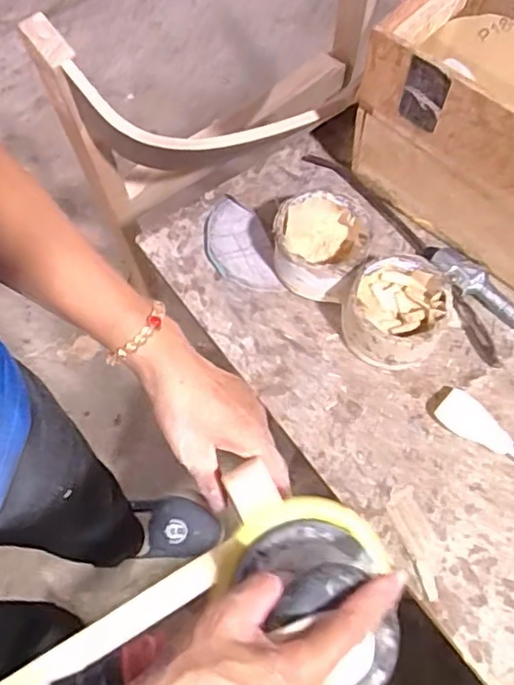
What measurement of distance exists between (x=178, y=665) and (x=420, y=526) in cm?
23.3

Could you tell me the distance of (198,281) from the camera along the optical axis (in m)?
0.561

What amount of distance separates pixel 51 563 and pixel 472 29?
1026 mm

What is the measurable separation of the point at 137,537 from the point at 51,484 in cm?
55.7

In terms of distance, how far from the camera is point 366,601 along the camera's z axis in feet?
1.094

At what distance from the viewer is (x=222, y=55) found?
1.559m

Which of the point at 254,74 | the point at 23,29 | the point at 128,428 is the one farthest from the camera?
the point at 254,74

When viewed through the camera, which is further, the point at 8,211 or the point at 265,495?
the point at 265,495

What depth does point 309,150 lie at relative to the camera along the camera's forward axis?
2.016 feet

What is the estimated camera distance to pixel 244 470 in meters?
0.423

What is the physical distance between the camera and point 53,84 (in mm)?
638

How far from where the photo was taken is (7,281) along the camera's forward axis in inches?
14.71

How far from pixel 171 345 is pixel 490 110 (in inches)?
10.90

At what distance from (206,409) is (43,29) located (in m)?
0.436

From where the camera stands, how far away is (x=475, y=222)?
1.689 ft

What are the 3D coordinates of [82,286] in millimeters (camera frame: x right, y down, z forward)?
(-108, -36, 377)

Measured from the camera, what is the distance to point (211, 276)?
56.2cm

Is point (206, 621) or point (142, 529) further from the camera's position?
point (142, 529)

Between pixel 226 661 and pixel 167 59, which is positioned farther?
pixel 167 59

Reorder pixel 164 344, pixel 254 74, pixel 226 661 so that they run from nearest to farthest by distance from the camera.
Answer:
pixel 226 661, pixel 164 344, pixel 254 74

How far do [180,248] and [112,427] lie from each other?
0.694 meters

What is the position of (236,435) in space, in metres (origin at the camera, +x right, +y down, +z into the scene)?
(-0.013, 0.062, 0.426)

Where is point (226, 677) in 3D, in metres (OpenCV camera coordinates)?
(-0.014, 0.154, 0.300)
